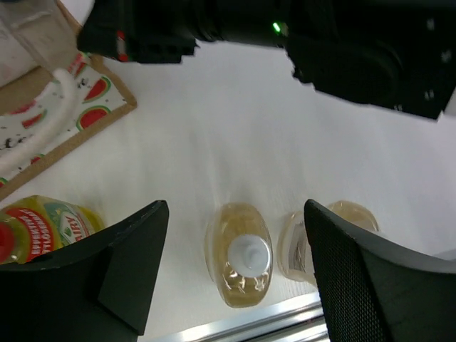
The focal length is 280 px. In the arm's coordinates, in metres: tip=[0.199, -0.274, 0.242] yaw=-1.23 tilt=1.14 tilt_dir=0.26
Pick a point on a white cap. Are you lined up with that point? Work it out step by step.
White cap: pixel (249, 252)
Where the gripper would land if it went straight down: (216, 221)
Offset right in the image ≈ 0.020 m
Offset up in the image ≈ -0.025 m
Image right, in the arm's axes = (cos(yaw), sin(yaw)) = (cos(-1.23), sin(-1.23)) = (0.334, -0.942)
Image up, in the arm's axes = (-sin(yaw), cos(yaw)) = (0.942, 0.334)
Move = offset right × image right + offset up × image up = 0.020 × (0.334, -0.942) + (-0.025) × (0.942, 0.334) = (-0.017, -0.027) m
New position = tip + move = (0.199, -0.274) + (-0.017, -0.027) = (0.182, -0.301) m
Distance to move = √((-0.017)² + (-0.027)²) = 0.032 m
Lined up (within 0.02 m)? 0.032 ≥ 0.02, so no
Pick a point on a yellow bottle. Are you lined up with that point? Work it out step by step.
Yellow bottle: pixel (38, 224)
Where the gripper would land if it went straight down: (216, 221)
Offset right in the image ≈ -0.132 m
Offset up in the image ≈ -0.006 m
Image right, in the arm's axes = (cos(yaw), sin(yaw)) = (cos(-1.23), sin(-1.23)) = (0.334, -0.942)
Image up, in the arm's axes = (-sin(yaw), cos(yaw)) = (0.942, 0.334)
Move = offset right × image right + offset up × image up = -0.132 × (0.334, -0.942) + (-0.006) × (0.942, 0.334) = (-0.050, 0.122) m
New position = tip + move = (0.199, -0.274) + (-0.050, 0.122) = (0.149, -0.152) m
Distance to move = √((-0.050)² + 0.122²) = 0.132 m
Lined up (within 0.02 m)? 0.132 ≥ 0.02, so no
